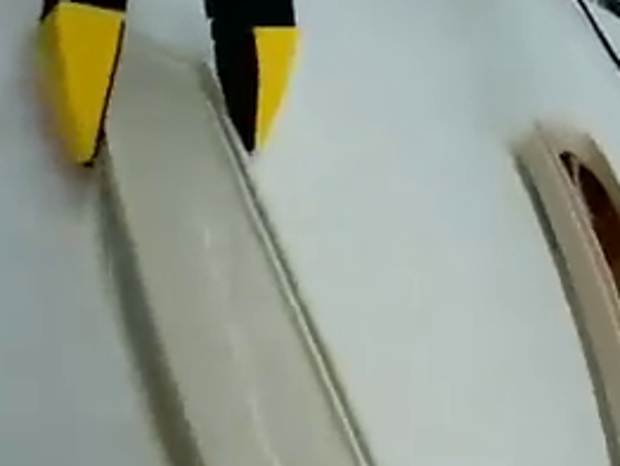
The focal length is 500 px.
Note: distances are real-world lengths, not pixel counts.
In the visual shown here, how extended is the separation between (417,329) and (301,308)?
43 millimetres

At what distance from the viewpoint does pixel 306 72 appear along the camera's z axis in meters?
0.233

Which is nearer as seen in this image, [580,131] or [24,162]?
[24,162]

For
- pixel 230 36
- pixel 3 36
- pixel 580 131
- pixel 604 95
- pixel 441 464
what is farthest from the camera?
pixel 604 95

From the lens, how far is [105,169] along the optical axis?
0.164m

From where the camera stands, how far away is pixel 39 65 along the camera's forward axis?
0.187m

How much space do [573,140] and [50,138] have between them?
0.253 m

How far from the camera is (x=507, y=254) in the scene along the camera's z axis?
205 mm

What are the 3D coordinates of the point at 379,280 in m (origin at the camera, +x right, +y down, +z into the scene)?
(0.025, 0.016, 0.175)

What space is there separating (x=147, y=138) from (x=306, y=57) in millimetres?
102

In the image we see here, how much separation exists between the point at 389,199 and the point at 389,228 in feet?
0.047

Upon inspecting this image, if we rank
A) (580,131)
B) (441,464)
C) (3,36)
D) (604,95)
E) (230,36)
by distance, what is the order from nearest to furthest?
(441,464), (230,36), (3,36), (580,131), (604,95)

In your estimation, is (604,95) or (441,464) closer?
(441,464)

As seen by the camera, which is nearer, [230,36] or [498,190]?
[230,36]

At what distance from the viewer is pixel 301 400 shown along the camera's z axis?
5.39 inches

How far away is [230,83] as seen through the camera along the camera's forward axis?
17.8cm

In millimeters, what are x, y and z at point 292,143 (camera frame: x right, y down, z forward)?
(-7, -37, 200)

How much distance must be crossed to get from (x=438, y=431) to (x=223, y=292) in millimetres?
82

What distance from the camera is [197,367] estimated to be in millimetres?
133

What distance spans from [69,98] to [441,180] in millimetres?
154

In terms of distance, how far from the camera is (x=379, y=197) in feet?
0.649

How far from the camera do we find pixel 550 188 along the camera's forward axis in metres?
0.225

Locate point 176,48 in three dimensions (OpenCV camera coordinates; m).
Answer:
(-0.060, -0.088, 0.216)
